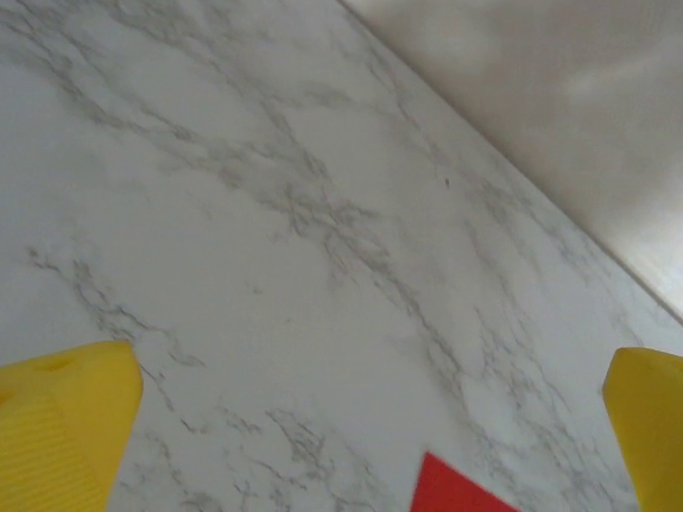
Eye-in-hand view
Q: Tell me how to nudge the arm so it's aiming right at the red paper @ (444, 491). Measure in centimetres.
A: The offset is 4.5 cm right and 21.3 cm down.
Q: Determine the axial distance between the fingertips and the red paper. Measure in centimetres.
A: About 10.1 cm, forward only.
